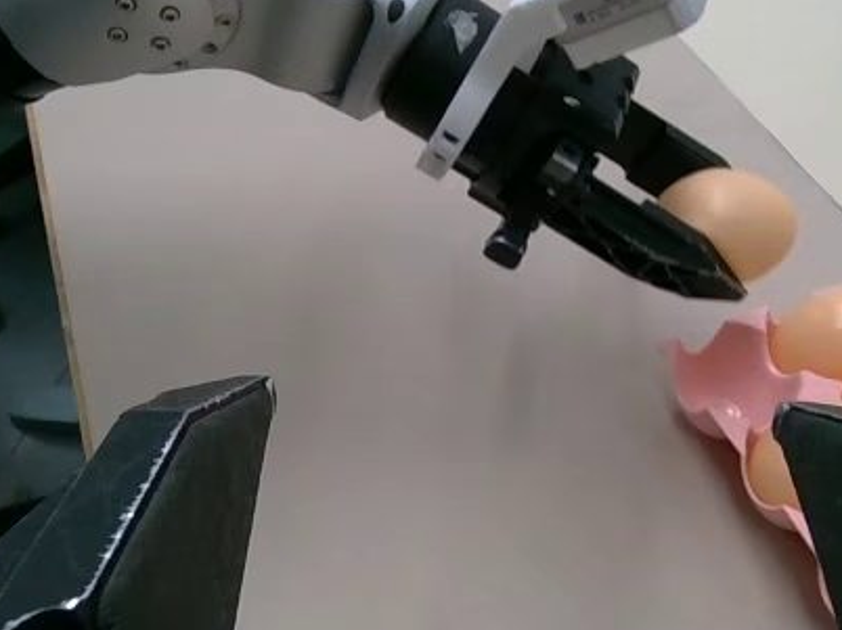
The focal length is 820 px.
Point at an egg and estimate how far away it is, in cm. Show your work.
Location: (738, 210)
Endpoints: (695, 174), (785, 259)
Apparent span = √((785 - 695)² + (259 - 174)²) = 124 px
Physical span ≈ 4.7 cm
Distance = focal length × physical span / apparent span = 820 × 4.7 / 124 = 31.1 cm
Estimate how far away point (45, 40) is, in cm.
23.6
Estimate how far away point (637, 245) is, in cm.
28.0
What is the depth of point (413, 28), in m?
0.252
